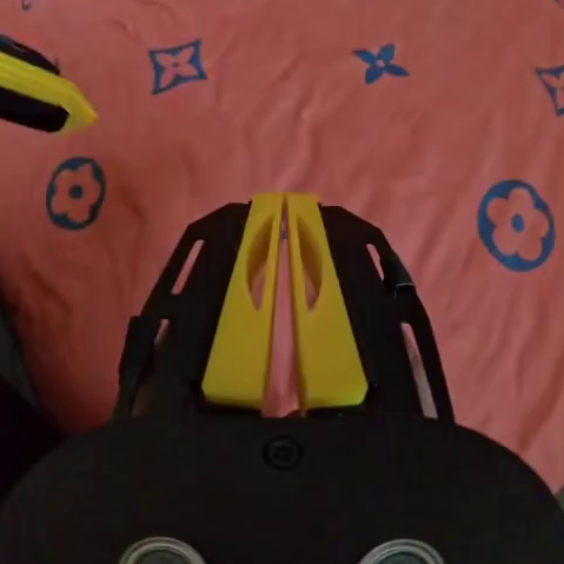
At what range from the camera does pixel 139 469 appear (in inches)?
1.97

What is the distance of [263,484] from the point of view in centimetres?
5.0

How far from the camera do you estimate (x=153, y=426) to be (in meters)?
0.056

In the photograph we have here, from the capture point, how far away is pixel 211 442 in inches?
2.14

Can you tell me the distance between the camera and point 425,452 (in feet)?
0.172

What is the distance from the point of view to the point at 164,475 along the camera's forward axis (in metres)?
0.050

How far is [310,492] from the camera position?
0.161 feet

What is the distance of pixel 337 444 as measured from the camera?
5.4cm
